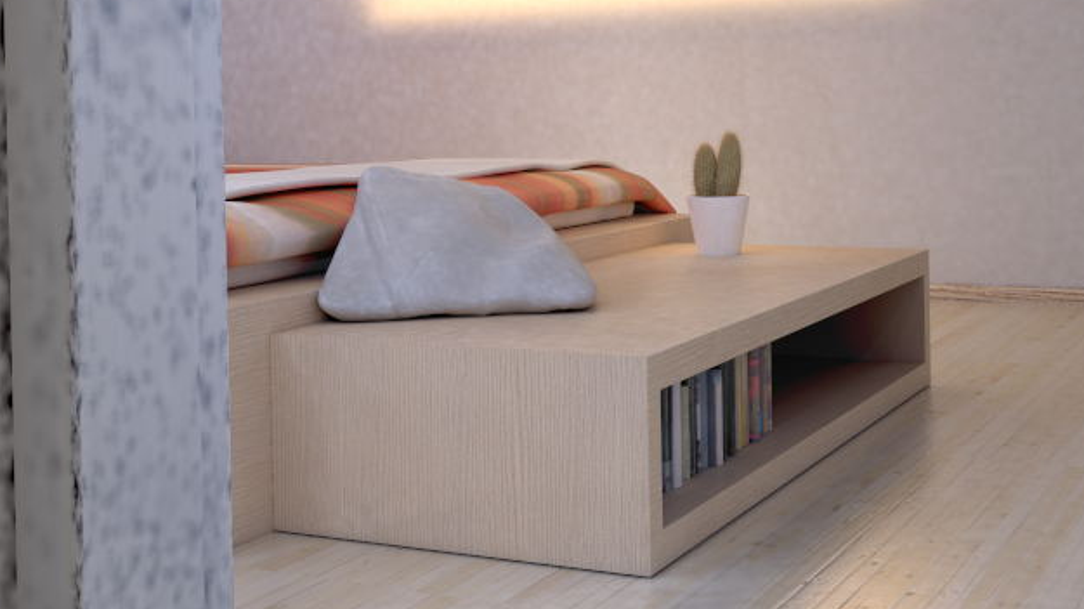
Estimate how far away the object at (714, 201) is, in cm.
344.4
